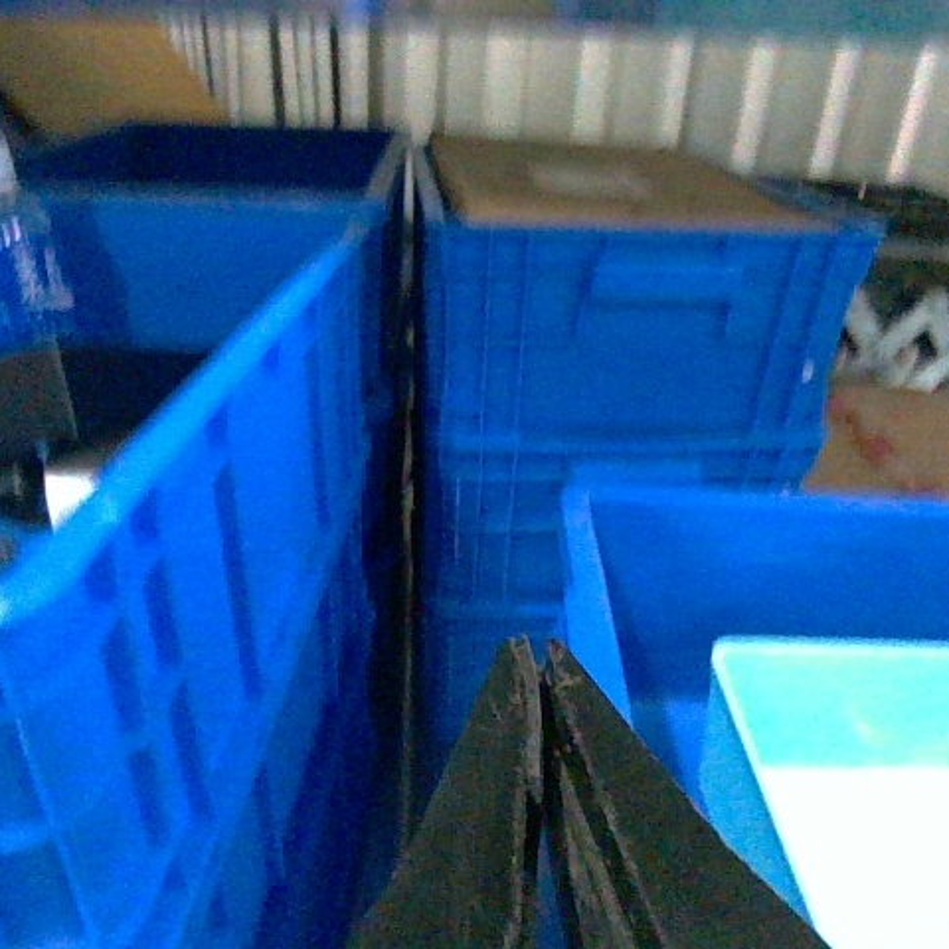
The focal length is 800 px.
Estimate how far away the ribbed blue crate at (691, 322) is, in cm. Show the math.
True size ≈ 31.9 cm
Edge pixels: (425, 293), (838, 338)
Size in pixels = √((838 - 425)² + (338 - 293)²) = 415 px
Distance from the camera = focal length · true size / size in pixels = 800 · 31.9 / 415 = 61.5 cm
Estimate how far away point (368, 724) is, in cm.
69.5
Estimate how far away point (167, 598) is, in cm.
25.9
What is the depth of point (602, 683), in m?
0.361
